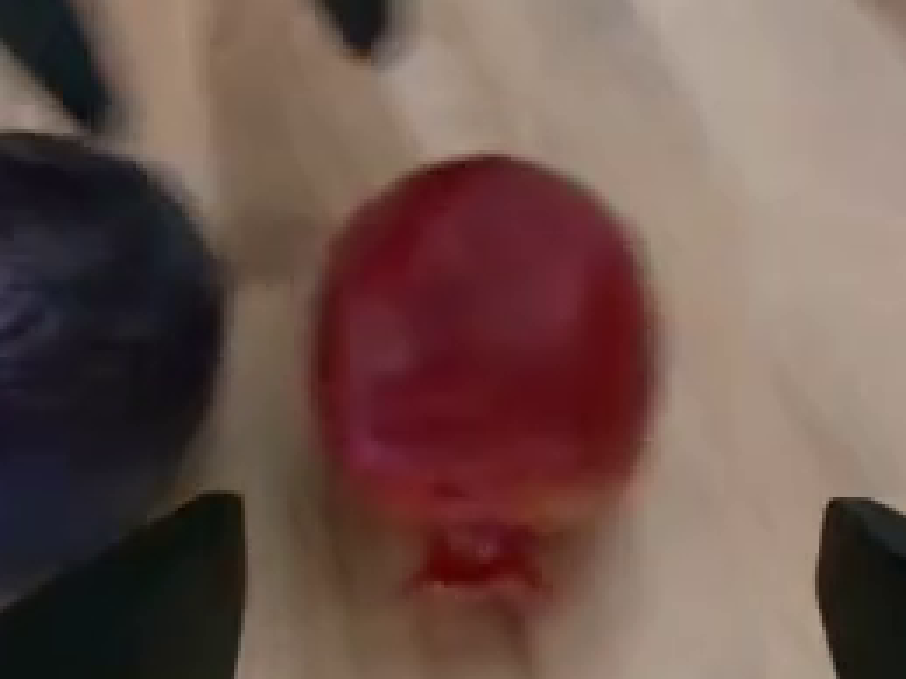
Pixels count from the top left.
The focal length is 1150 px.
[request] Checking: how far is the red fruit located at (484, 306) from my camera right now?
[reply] 5.0 in
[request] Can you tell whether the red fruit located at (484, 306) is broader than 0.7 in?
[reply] yes
